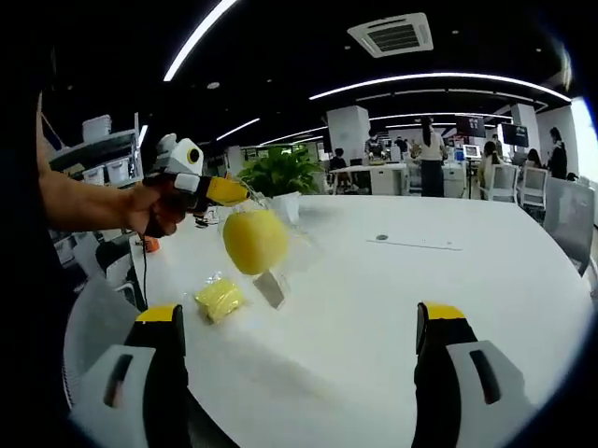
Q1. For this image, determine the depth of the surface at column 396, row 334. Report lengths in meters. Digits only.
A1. 0.236

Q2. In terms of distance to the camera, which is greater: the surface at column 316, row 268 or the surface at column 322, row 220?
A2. surface at column 322, row 220

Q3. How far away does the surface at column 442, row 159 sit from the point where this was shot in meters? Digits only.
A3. 2.102

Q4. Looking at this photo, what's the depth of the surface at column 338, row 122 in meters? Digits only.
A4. 5.319

